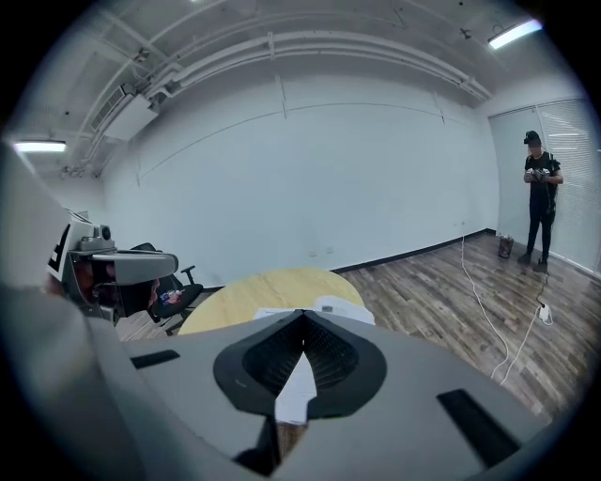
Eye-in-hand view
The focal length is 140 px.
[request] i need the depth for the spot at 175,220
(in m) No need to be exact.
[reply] approx. 1.60 m
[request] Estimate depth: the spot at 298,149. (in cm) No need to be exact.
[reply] approx. 140 cm
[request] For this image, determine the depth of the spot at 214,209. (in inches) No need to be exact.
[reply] approx. 62 in
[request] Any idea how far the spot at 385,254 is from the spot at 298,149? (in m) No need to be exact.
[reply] approx. 1.69 m
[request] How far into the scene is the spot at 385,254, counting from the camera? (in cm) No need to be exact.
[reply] approx. 175 cm
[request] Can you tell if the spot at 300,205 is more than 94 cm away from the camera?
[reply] yes
